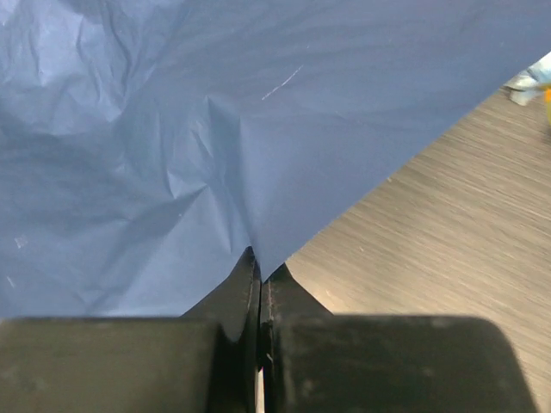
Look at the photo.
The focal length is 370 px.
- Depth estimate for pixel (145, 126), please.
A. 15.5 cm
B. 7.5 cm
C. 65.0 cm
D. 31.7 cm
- D
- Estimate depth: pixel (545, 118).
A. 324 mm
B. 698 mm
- A
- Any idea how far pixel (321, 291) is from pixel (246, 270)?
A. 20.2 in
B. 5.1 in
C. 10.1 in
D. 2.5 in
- C
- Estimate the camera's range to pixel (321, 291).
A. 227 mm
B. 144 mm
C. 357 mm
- C
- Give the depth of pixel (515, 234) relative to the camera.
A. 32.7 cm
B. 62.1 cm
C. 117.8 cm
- A
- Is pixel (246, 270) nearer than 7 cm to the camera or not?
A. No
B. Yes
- A
